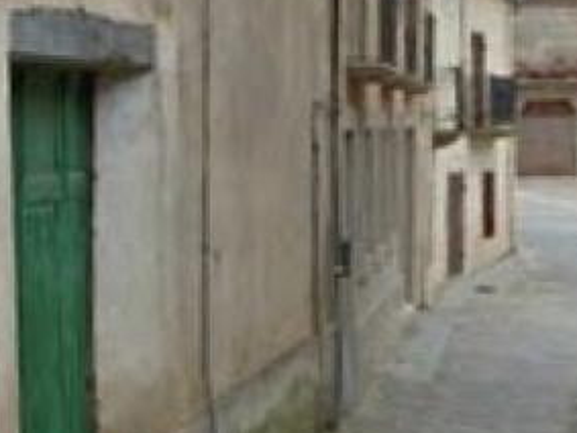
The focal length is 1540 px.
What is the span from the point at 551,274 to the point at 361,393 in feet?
42.7

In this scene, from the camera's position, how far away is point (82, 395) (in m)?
6.61

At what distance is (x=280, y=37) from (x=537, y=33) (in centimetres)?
4748

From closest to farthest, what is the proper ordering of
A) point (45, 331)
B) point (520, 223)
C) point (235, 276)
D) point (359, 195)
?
point (45, 331) → point (235, 276) → point (359, 195) → point (520, 223)

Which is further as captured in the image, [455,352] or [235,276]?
[455,352]

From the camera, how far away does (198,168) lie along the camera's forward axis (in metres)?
7.49

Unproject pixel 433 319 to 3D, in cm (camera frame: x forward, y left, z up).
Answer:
(1909, -177, -127)

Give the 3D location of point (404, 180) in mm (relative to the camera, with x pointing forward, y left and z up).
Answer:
(18480, -1375, 424)

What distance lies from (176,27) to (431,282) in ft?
48.8

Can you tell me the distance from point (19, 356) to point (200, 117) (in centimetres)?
216

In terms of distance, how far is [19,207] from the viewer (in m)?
5.73

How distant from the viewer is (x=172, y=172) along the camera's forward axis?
6.94m

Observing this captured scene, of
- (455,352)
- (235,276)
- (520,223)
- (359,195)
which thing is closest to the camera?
(235,276)

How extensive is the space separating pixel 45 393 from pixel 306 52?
4.77 m

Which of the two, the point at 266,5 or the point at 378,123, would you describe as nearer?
the point at 266,5

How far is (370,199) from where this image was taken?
47.4 ft

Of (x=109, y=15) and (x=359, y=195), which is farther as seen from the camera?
(x=359, y=195)

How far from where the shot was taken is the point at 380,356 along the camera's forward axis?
1492 cm

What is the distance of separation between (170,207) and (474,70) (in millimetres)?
19621

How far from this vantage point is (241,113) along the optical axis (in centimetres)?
847

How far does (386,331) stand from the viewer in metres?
15.6

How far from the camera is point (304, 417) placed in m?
10.3

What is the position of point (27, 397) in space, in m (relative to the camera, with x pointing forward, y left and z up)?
(5.88, 1.01, -0.70)
